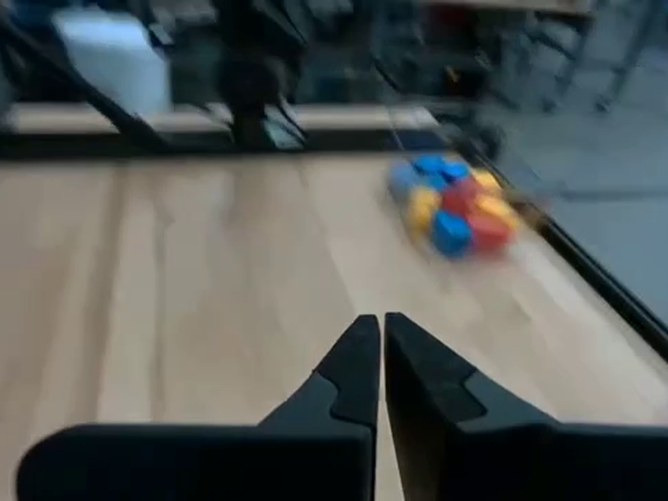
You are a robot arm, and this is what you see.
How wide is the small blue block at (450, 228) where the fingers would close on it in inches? ~2.1in
